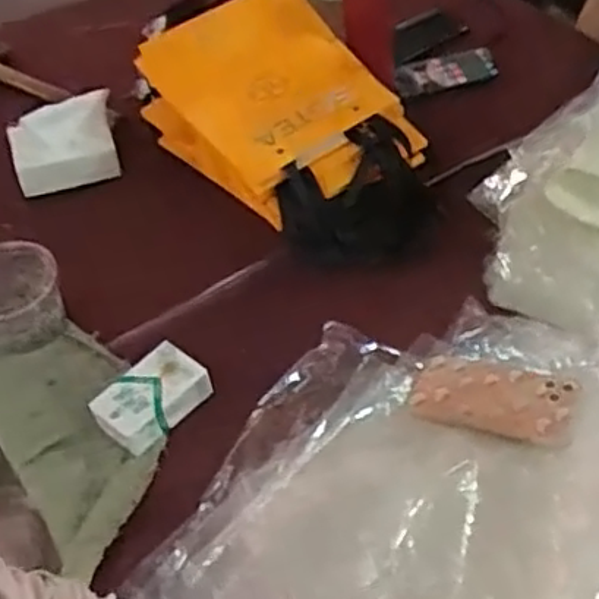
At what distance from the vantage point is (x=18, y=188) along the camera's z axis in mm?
1078

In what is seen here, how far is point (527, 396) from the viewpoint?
0.798 meters

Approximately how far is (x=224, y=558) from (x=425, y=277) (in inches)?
15.32

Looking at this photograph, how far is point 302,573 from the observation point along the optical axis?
2.319 feet

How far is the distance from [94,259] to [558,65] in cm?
67.5

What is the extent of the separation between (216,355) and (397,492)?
24.3cm

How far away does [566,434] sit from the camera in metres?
0.765

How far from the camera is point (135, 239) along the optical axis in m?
1.056

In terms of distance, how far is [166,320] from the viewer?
3.053ft

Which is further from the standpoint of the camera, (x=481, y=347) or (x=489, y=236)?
(x=489, y=236)

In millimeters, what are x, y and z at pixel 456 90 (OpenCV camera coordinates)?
(216, -287, 1181)

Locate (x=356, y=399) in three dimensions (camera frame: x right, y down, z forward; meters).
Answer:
(0.056, 0.098, 0.825)

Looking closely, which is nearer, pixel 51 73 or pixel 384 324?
pixel 384 324

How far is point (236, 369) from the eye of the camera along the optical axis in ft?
2.815

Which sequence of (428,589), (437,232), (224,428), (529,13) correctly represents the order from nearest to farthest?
(428,589), (224,428), (437,232), (529,13)

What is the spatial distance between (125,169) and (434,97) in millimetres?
430

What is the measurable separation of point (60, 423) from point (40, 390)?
0.069 metres

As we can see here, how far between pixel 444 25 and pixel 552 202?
42.0 cm

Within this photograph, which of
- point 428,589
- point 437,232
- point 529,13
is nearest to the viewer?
point 428,589

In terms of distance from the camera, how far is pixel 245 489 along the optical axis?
0.773m

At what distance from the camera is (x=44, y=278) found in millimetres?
907

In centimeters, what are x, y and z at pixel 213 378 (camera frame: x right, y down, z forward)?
(-8.8, 8.1, 85.9)

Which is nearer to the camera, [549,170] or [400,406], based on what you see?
[400,406]
